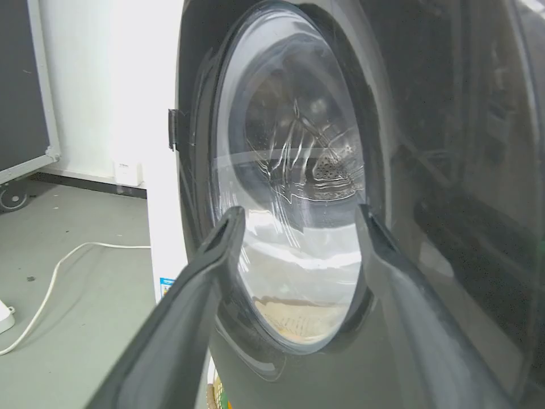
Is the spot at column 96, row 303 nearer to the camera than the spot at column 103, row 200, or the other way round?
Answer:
the spot at column 96, row 303
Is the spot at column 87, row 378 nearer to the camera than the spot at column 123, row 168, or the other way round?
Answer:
the spot at column 87, row 378
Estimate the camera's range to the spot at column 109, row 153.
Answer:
around 1119mm
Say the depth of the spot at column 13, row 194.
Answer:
around 1024mm
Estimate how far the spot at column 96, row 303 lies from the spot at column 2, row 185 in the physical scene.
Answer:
around 624mm
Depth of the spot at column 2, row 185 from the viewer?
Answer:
around 987mm
